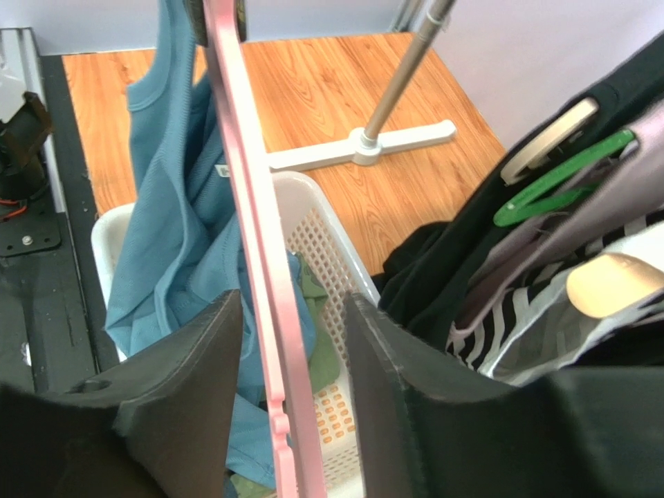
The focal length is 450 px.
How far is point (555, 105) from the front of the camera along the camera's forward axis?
753 millimetres

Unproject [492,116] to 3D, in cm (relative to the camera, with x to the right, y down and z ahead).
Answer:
(30.1, -25.0, 86.6)

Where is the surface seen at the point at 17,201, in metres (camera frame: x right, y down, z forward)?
(-0.386, -0.058, 0.513)

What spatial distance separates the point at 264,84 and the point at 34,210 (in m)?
0.42

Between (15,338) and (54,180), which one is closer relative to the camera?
(15,338)

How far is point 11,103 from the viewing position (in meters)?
0.41

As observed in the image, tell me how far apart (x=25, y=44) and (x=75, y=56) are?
73 millimetres

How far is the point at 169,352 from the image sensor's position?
0.289 feet

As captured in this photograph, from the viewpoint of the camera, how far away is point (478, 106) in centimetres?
88.6

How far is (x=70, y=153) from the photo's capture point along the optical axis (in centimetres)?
58.9

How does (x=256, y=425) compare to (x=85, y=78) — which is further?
(x=85, y=78)

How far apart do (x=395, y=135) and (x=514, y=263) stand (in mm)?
472

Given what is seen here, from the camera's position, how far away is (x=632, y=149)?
9.37 inches

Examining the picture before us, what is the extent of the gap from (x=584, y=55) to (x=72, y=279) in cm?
78.2

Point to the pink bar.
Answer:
[248,208]

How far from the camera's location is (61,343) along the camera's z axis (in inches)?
18.51

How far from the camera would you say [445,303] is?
339 mm

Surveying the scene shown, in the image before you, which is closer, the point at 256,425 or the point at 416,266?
the point at 416,266
